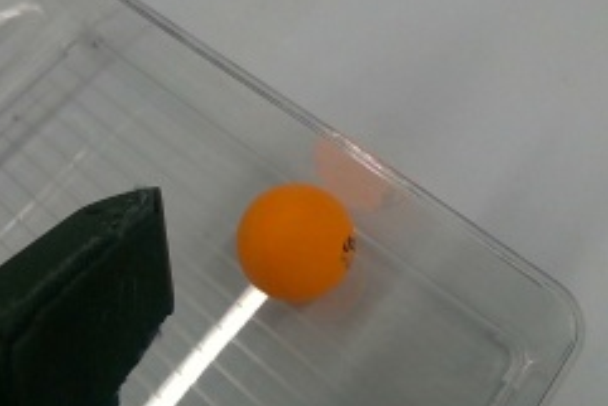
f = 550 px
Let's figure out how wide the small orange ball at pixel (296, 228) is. 0.038 metres.
